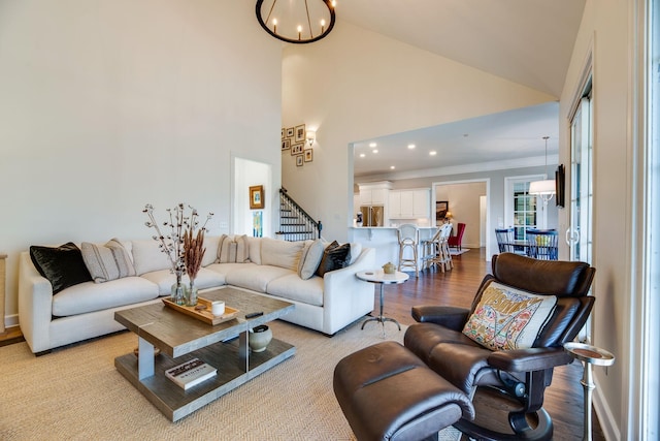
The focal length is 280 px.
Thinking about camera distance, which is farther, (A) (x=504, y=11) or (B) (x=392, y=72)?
(B) (x=392, y=72)

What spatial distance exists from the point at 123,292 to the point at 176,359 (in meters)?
1.19

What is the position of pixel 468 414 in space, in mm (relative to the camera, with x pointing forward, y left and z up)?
(1307, -636, -890)

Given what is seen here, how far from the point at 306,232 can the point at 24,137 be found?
476 cm

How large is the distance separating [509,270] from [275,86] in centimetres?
594

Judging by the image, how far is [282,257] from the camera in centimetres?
395

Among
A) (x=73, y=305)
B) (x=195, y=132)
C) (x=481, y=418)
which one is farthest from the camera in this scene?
(x=195, y=132)

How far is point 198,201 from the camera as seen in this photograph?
16.1 ft

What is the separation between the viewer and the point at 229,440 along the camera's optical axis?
1.54m

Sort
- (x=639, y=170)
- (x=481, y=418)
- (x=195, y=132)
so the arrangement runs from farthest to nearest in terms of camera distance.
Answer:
(x=195, y=132), (x=481, y=418), (x=639, y=170)

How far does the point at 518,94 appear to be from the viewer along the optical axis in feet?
13.6

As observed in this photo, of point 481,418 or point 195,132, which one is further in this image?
point 195,132

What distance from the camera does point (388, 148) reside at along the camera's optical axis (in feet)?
22.1

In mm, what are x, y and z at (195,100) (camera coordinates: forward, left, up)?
(4898, 2315, 2058)

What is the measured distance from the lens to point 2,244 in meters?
3.14

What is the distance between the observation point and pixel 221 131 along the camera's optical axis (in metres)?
5.27

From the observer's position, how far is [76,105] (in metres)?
3.64

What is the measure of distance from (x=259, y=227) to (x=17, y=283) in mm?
5057

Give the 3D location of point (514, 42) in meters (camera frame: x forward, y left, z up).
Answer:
(3.03, -1.96, 1.89)

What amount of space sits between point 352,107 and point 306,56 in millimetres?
2154

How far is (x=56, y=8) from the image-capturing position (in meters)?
3.49

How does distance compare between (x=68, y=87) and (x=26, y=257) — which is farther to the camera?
(x=68, y=87)

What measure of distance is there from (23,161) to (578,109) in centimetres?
592
